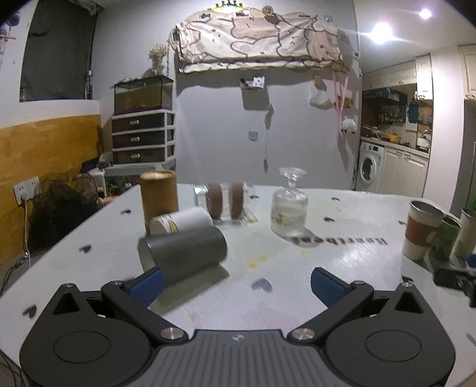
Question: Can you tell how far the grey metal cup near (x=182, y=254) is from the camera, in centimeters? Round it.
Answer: 28 centimeters

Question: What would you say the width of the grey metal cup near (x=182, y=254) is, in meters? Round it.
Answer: 0.06 meters

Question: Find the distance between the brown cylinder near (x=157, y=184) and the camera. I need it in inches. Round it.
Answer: 14 inches

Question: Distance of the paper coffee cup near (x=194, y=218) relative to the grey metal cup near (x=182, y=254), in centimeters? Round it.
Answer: 11 centimeters

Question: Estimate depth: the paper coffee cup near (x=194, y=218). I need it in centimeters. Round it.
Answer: 37 centimeters

